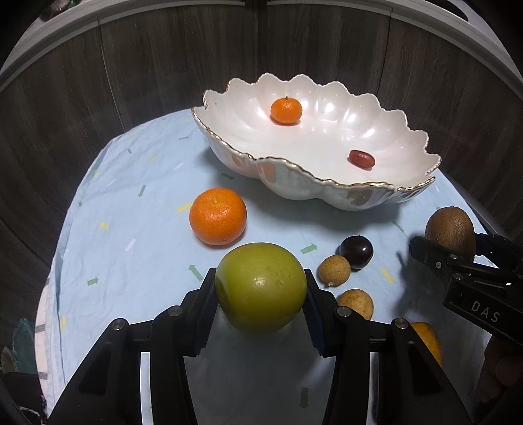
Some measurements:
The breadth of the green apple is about forty-two millimetres.
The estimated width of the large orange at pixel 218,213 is forty-two millimetres.
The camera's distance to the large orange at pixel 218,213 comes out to one hundred thirty-seven millimetres.
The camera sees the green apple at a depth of seventy-nine millimetres.
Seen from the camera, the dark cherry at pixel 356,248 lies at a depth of one hundred thirty millimetres.
